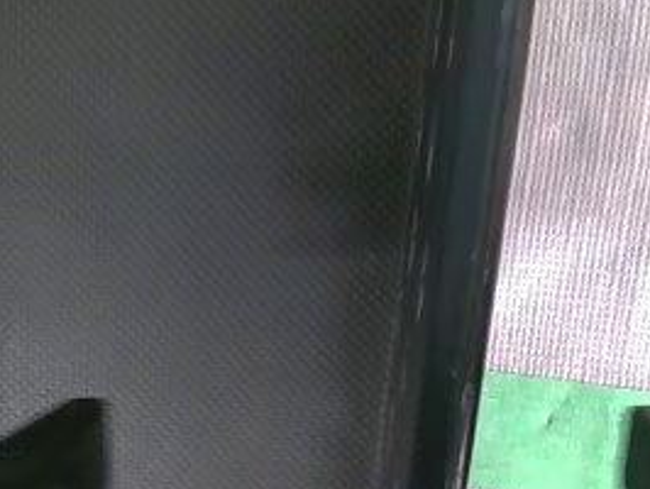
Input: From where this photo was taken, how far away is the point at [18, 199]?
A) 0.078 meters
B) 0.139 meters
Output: B
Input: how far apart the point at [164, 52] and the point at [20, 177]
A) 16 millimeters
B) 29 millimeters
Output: B
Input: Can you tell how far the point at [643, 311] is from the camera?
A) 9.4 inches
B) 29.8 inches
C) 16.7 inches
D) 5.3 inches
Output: D
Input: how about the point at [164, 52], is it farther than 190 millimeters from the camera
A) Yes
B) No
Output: B
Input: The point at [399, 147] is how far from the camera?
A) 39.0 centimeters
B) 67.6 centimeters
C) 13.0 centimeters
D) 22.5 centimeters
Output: C
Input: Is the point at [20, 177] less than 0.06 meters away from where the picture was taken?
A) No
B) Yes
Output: A
